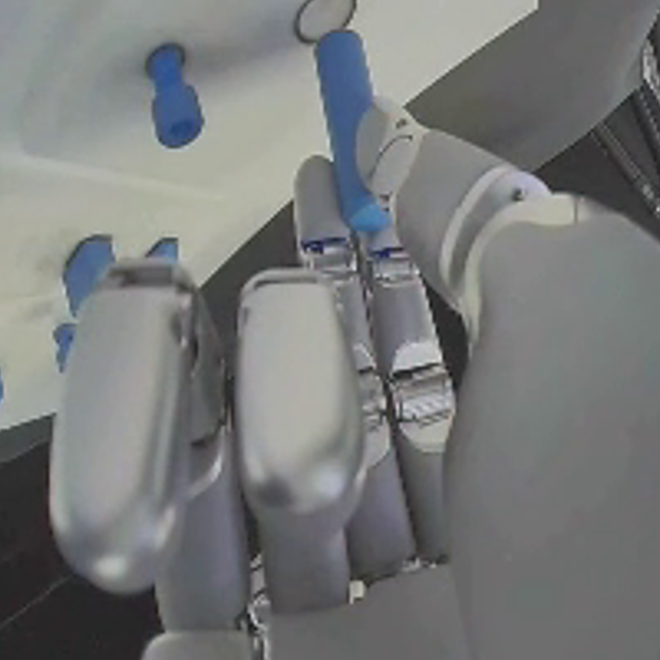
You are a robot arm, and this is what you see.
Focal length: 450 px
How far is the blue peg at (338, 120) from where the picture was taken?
5.1 in
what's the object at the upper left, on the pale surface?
It's a short blue peg-like piece with a wider rounded end.
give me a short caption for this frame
Robot hand gripping a blue peg
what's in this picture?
A grey robotic hand pinches a blue rod-like piece over a pale surface that has more blue pieces on it.
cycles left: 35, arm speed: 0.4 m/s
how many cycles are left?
35 cycles
